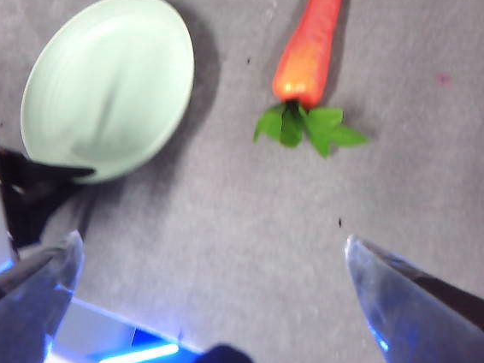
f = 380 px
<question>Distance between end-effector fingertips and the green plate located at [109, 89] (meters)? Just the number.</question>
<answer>0.318</answer>
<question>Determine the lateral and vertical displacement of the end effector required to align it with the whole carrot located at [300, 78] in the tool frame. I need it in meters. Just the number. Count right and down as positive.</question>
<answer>[+0.065, -0.032]</answer>
